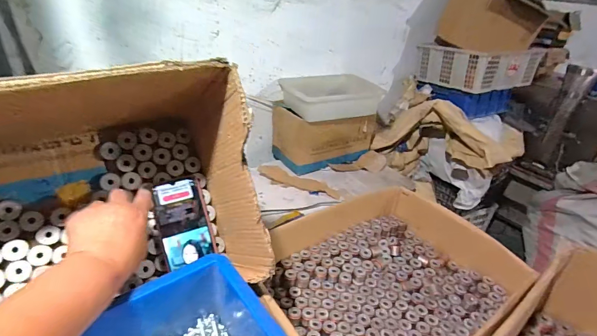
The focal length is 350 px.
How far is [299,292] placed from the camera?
0.650 metres

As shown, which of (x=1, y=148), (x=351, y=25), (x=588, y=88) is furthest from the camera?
(x=588, y=88)

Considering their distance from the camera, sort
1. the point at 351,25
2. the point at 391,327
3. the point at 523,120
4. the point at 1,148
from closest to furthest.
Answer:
the point at 1,148
the point at 391,327
the point at 351,25
the point at 523,120

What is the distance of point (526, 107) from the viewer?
2118mm

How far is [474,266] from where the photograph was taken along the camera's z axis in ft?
2.427

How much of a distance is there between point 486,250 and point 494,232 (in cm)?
196.3

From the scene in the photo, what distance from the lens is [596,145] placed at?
1.998 metres

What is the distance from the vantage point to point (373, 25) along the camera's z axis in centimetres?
148.1

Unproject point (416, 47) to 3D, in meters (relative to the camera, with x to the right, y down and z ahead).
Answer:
(0.546, -0.559, 1.639)

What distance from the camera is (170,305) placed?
427 millimetres

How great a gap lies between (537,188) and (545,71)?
710 millimetres

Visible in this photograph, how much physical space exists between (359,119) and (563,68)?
1576 mm

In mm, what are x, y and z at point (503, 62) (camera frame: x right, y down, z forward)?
(902, -464, 1556)

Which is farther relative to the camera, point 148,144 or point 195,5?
point 195,5

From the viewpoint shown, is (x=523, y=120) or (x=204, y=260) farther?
(x=523, y=120)

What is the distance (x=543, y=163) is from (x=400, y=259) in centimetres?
180.5

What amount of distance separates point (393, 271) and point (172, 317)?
1.474ft

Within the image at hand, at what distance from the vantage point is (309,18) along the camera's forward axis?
1301 mm

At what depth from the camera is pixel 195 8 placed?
1043 millimetres

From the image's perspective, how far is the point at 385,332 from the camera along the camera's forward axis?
596 millimetres

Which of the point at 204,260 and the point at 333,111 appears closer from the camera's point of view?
the point at 204,260

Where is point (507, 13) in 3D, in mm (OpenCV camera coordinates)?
(838, -618, 1413)

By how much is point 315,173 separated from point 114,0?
2.719 ft
